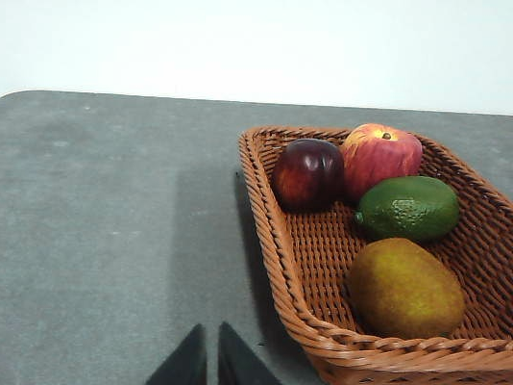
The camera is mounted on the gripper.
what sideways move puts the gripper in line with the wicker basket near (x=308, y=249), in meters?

0.075 m to the right

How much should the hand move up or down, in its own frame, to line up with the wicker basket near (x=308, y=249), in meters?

0.063 m down

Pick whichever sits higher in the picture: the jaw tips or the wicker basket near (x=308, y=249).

the wicker basket near (x=308, y=249)

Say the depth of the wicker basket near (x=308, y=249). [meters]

~0.344 m

